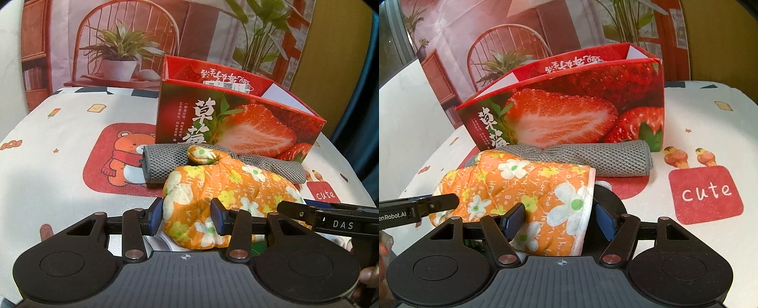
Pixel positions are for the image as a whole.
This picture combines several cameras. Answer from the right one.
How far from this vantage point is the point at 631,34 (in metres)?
0.454

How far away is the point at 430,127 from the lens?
39.53 inches

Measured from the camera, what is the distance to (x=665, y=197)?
0.580ft

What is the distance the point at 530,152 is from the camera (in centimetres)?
26.4

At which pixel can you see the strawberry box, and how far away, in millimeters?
(569, 99), 208 millimeters

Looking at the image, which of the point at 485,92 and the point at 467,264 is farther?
the point at 485,92

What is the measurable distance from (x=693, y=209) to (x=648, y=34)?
1.954 feet

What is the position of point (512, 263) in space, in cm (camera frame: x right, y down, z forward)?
(-1.7, 3.4, 5.3)

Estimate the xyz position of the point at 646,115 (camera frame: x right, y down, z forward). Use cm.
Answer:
(10.6, -6.3, 19.7)

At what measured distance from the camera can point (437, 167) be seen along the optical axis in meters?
0.427

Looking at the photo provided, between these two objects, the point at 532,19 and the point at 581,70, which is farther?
the point at 532,19

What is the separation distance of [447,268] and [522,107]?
0.721ft

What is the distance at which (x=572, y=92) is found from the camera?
201 mm

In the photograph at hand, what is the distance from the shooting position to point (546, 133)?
0.253 meters

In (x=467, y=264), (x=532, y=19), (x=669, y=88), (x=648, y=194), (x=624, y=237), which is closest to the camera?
(x=467, y=264)

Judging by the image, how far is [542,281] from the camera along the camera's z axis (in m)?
0.046

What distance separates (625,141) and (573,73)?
115mm
